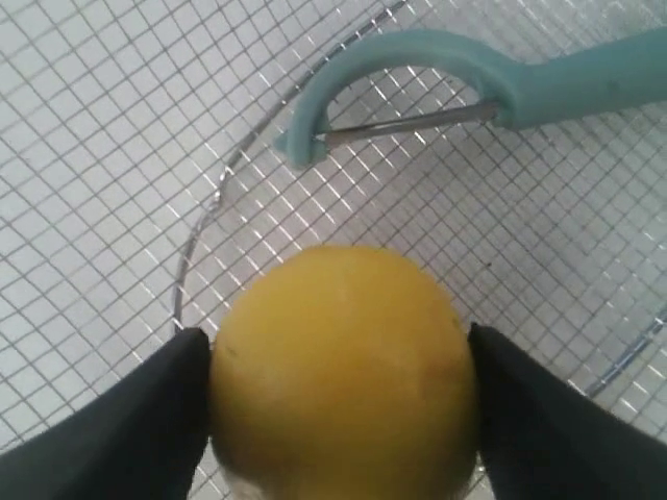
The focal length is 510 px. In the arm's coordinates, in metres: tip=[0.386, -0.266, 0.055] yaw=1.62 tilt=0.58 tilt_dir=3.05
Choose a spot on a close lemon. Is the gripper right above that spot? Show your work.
Close lemon: at (344, 375)
Going straight down, the gripper lands at: (339, 363)
Offset right in the image ≈ -0.002 m
Offset up in the image ≈ 0.000 m
Image right, in the arm's axes = (cos(yaw), sin(yaw)) = (cos(1.62), sin(1.62)) = (-0.049, 0.999)
Image up, in the arm's axes = (-sin(yaw), cos(yaw)) = (-0.999, -0.049)
Move = offset right × image right + offset up × image up = -0.002 × (-0.049, 0.999) + 0.000 × (-0.999, -0.049) = (0.000, -0.002) m
Goal = tip + move = (0.386, -0.266) + (0.000, -0.002) = (0.386, -0.268) m
Distance to move = √(0.000² + (-0.002)²) = 0.002 m
Lined up (within 0.02 m)? 0.002 < 0.02, so yes
